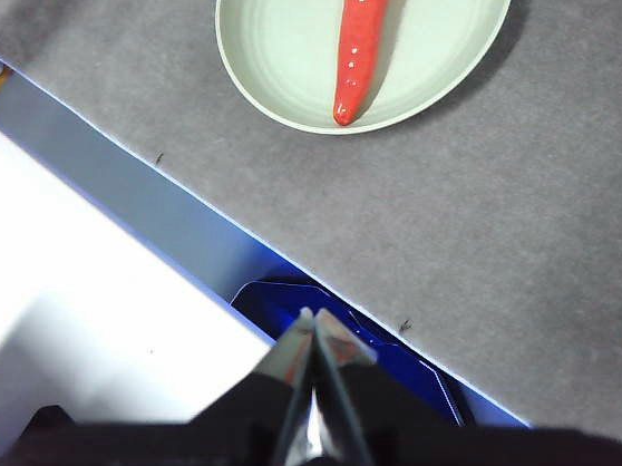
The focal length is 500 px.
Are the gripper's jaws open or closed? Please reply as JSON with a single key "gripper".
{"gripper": "closed"}
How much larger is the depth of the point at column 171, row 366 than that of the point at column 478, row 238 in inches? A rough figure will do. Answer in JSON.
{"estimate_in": 2}
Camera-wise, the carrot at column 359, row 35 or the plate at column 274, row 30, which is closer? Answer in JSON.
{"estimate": "carrot"}
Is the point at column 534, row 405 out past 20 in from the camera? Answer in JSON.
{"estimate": false}
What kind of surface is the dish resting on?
It rests on a flat, mottled grey surface.
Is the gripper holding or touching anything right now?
Nothing that I can see
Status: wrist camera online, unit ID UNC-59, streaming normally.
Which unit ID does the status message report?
The status message reports unit ID UNC-59.
